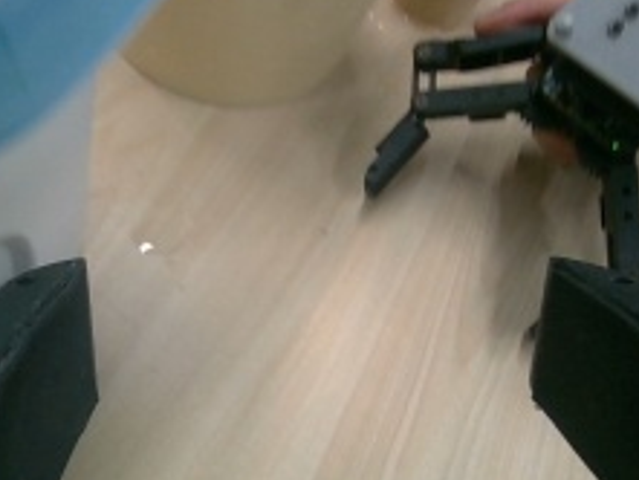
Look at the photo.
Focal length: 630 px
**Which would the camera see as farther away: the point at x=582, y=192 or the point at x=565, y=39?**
the point at x=582, y=192

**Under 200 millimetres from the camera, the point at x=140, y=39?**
nope

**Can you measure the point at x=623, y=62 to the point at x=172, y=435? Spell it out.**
two hundred one millimetres

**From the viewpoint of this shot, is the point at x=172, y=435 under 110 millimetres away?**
nope

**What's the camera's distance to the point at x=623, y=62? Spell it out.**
two hundred twenty-four millimetres

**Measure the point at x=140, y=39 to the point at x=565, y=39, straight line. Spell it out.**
one hundred seventy-nine millimetres

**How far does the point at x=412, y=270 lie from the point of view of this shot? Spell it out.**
two hundred ninety-one millimetres

